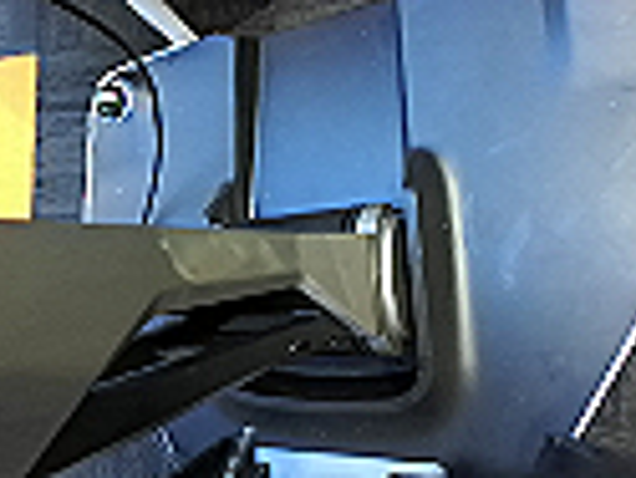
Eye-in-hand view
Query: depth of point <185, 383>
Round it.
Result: roughly 18cm
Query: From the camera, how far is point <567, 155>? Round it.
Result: roughly 37cm
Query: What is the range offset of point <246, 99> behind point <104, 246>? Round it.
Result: roughly 39cm
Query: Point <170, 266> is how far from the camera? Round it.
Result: roughly 17cm
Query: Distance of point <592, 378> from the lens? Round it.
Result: roughly 34cm
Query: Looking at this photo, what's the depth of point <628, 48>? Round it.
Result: roughly 36cm
